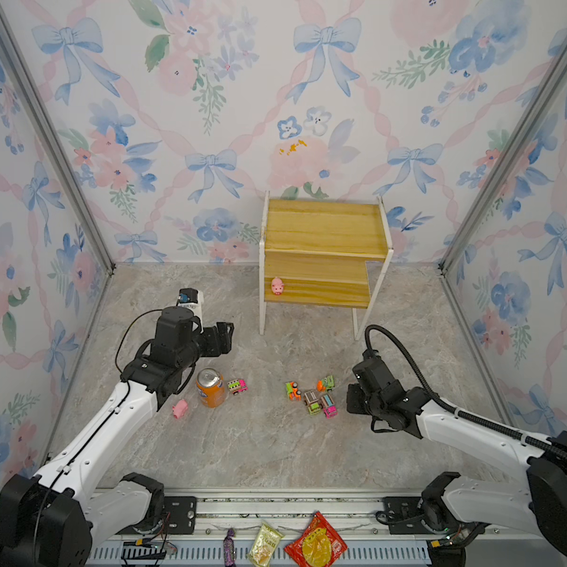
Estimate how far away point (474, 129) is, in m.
0.910
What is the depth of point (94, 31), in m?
0.747
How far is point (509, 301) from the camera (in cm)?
96.7
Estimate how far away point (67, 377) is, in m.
1.018
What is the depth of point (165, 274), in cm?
121.3
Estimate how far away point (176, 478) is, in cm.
80.8
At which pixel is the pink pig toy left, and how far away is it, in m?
(181, 407), 0.901 m
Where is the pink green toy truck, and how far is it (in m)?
(236, 386), 0.917 m
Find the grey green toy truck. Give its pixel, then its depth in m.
(313, 402), 0.888 m
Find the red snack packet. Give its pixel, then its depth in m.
(317, 537), 0.717 m
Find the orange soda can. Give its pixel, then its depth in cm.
(210, 387), 83.6 cm
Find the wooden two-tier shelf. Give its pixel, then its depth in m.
(335, 253), 0.797 m
